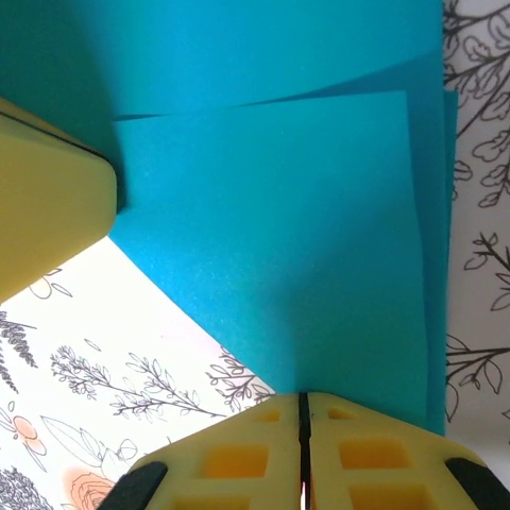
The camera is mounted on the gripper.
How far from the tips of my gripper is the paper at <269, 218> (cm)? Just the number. 4.6
